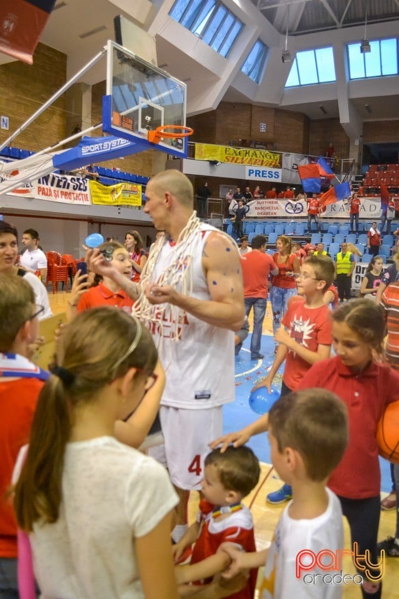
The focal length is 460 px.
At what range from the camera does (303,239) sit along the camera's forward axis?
66.2ft

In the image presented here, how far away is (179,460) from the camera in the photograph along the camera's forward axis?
2484 millimetres

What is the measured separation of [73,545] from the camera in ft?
3.86

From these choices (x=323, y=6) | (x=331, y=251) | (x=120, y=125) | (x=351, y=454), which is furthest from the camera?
(x=323, y=6)

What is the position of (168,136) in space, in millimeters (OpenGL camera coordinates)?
(-460, 2384, -6785)

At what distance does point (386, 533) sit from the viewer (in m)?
3.06

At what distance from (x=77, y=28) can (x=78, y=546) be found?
1860 centimetres

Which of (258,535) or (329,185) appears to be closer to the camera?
(258,535)

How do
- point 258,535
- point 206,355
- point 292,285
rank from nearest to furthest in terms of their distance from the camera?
point 206,355
point 258,535
point 292,285

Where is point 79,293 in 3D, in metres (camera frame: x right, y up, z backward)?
(-0.83, 0.04, -3.20)

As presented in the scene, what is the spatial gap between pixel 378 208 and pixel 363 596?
66.9 feet

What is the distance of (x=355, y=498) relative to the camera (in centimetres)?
204

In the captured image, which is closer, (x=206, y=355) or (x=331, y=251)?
(x=206, y=355)

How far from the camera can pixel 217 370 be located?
2.52 m

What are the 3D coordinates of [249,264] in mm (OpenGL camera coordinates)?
(819, 582, -7668)

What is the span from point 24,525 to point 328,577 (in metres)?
0.93

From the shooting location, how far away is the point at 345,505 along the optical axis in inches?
82.5

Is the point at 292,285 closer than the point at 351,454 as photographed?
No

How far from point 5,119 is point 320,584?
61.4 feet

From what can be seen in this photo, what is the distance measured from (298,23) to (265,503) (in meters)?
26.6

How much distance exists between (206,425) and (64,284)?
15.3 m

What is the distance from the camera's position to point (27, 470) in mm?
1169

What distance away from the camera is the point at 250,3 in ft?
70.1
